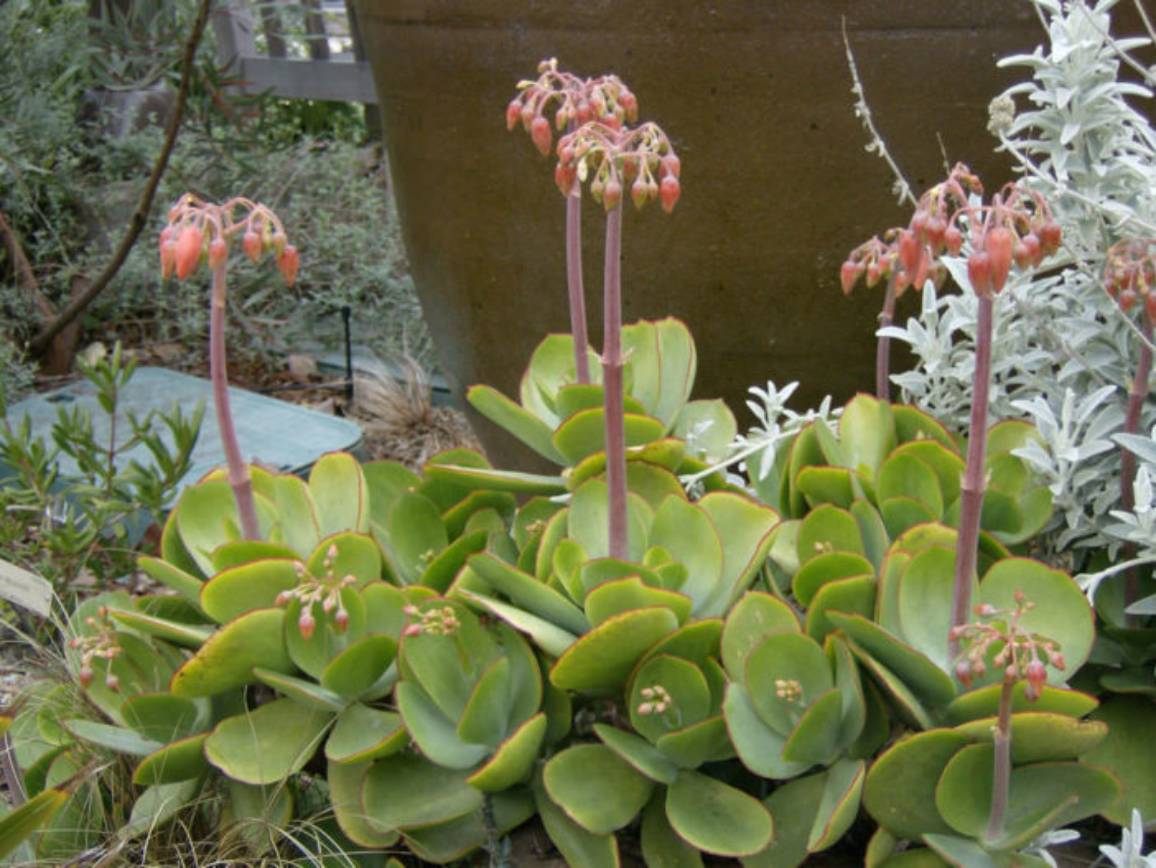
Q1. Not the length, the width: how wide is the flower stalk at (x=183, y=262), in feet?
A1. The flower stalk at (x=183, y=262) is approximately 0.3 ft in width.

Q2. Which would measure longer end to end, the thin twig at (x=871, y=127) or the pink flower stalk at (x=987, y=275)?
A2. In actual size, the bigger of the pink flower stalk at (x=987, y=275) and the thin twig at (x=871, y=127) is the pink flower stalk.

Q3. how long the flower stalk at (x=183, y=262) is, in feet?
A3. Taking its longest dimension, the flower stalk at (x=183, y=262) measures about 0.8 ft.

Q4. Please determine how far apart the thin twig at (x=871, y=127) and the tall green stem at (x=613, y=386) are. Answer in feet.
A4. The real-world distance between the thin twig at (x=871, y=127) and the tall green stem at (x=613, y=386) is approximately 1.4 ft.

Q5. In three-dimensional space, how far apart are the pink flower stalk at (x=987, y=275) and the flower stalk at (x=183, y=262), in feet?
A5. Going straight from the pink flower stalk at (x=987, y=275) to the flower stalk at (x=183, y=262) covers 1.8 ft.

